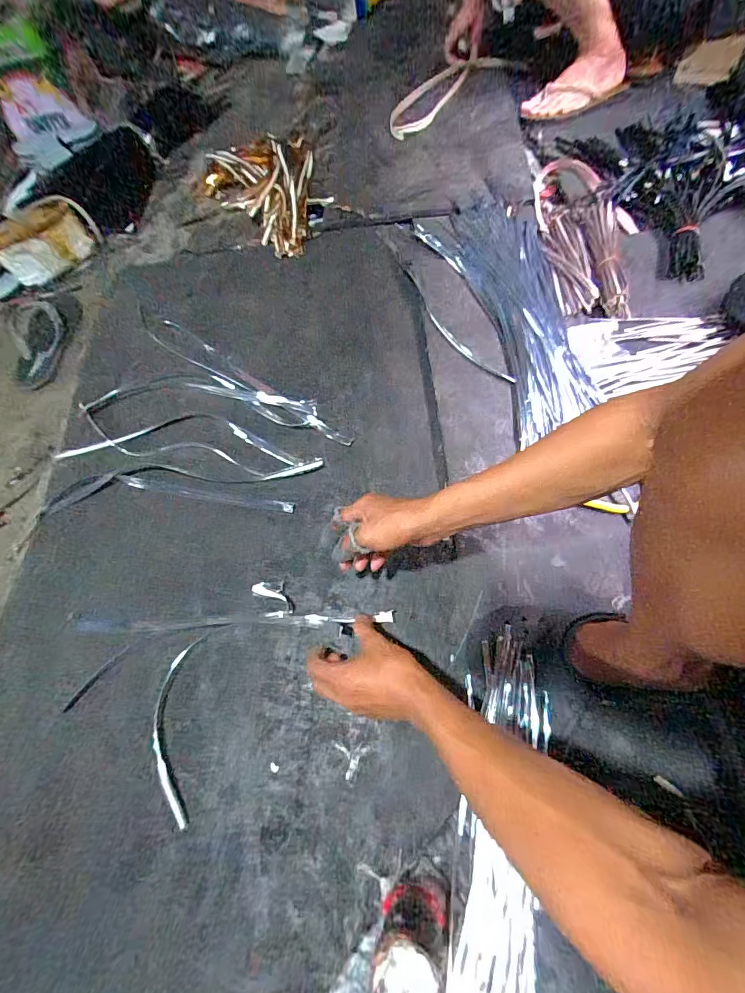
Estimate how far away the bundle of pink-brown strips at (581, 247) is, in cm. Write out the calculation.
Endpoints: (562, 156), (609, 318)
Physical span ≈ 31.5 cm
Apparent span = sqrt((609 - 562)^2 + (318 - 156)^2) = 169 px
Focal length ≈ 420 px
Distance = focal length * physical span / apparent span = 420 * 31.5 / 169 = 78.3 cm
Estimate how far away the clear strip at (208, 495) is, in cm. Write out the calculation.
Endpoints: (119, 478), (295, 509)
Physical span ≈ 28.9 cm
Apparent span = sqrt((295 - 119)^2 + (509 - 478)^2) = 179 px
Distance = focal length * physical span / apparent span = 420 * 28.9 / 179 = 67.8 cm
